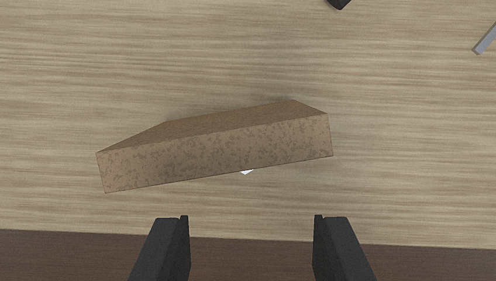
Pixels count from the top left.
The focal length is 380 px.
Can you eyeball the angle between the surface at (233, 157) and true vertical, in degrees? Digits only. 90
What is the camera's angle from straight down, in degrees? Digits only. 9
